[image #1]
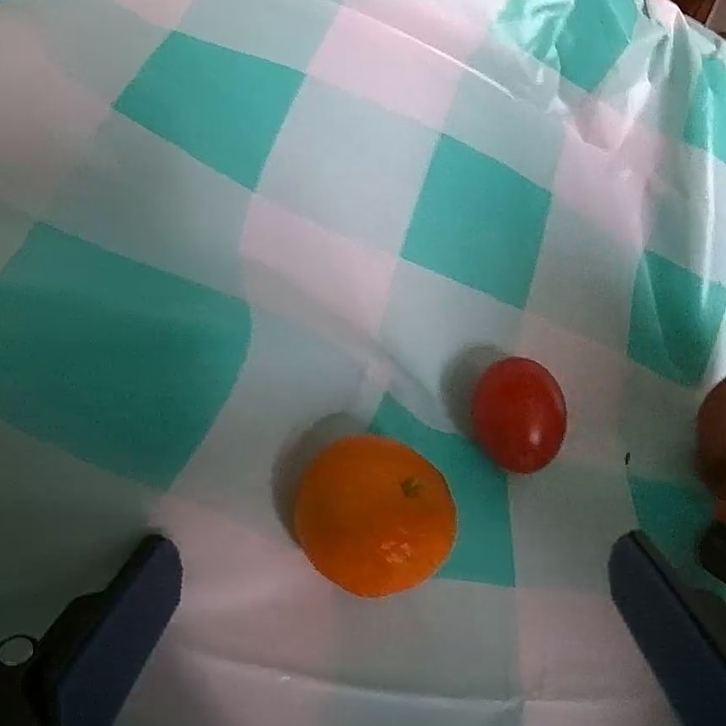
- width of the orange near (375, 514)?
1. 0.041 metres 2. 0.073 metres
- 1
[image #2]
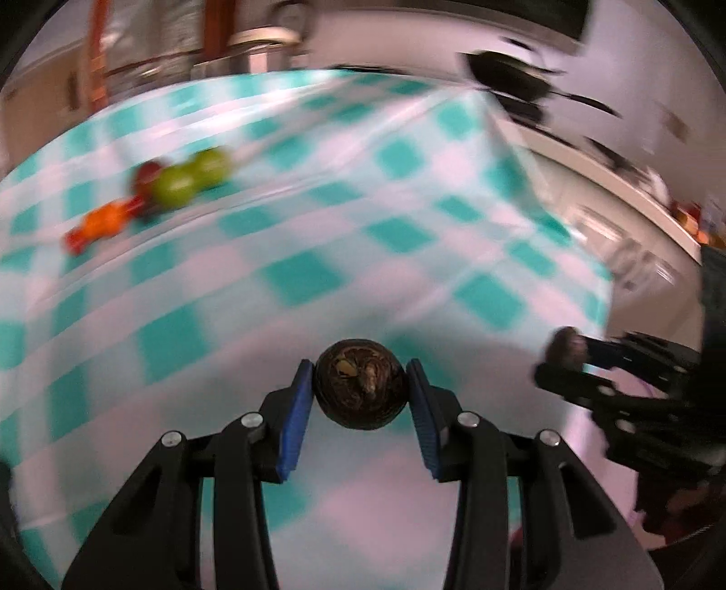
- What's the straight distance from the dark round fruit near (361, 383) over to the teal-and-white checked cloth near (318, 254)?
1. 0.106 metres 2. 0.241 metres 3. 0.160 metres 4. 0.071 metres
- 3
